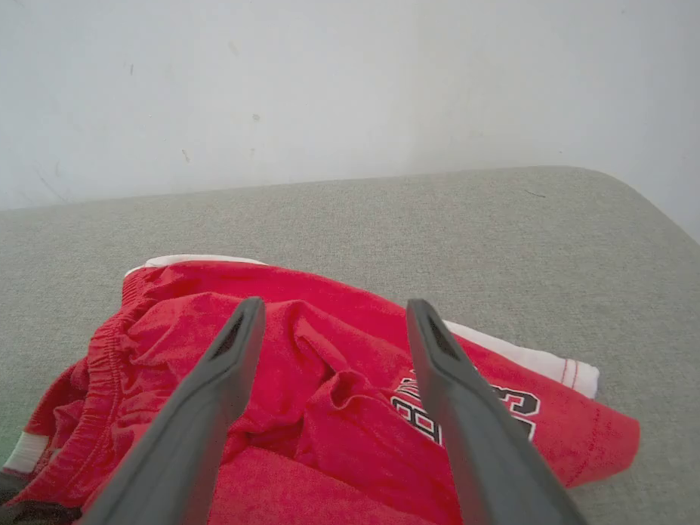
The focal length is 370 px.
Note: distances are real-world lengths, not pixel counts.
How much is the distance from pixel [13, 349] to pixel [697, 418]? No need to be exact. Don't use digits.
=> seventeen inches
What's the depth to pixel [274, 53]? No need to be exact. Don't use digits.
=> eighteen inches
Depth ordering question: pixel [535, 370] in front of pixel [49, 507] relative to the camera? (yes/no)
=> no
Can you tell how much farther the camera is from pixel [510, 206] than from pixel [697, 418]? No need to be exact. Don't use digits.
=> seven inches
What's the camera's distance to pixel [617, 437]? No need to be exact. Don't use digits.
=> six inches
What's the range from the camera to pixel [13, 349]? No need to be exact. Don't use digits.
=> ten inches
